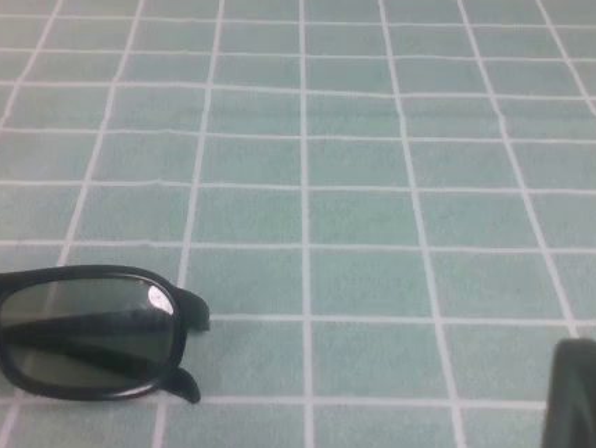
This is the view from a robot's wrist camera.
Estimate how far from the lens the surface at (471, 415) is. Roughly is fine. Roughly 0.28 metres.
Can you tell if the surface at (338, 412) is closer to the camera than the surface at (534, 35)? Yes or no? Yes.
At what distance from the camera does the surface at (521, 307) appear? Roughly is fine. Roughly 0.32 metres.
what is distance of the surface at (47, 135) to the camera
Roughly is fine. Roughly 0.40 metres.
